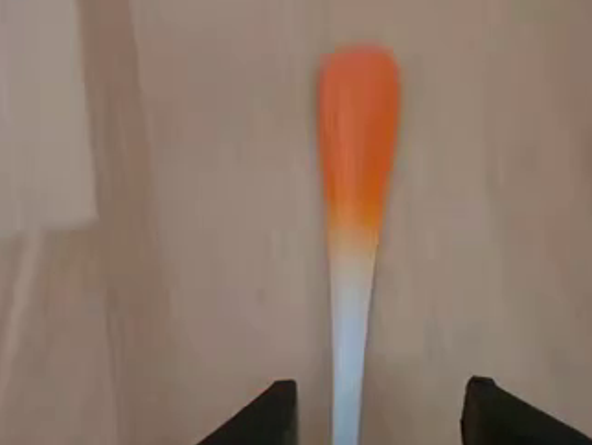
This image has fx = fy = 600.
**how far should the hand go to the side and up or down to be in front of the orange-tipped utensil
I need it in millimeters. Use signs: + is right and down.**
-3, -56

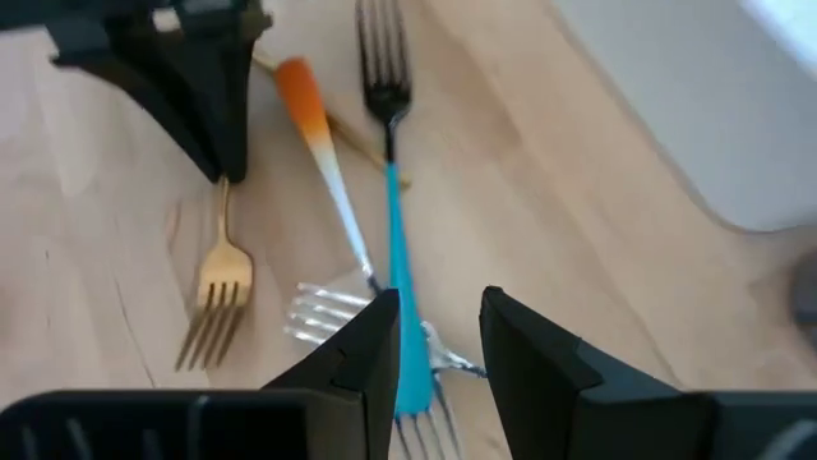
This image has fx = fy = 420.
**how far should the hand go to the side and up or down to be in front of the teal handle
I need it in millimeters. Count right and down as positive.**
-6, 66

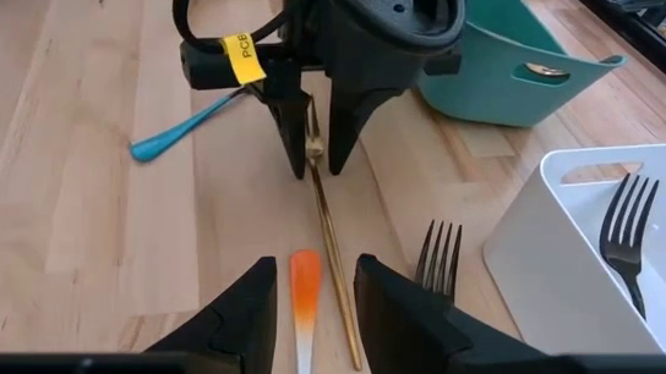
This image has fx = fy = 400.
**how far should the hand go to the side and up or down to be in front of the black fork at pixel (436, 274)
I need it in millimeters. Count right and down as positive.**
92, 82

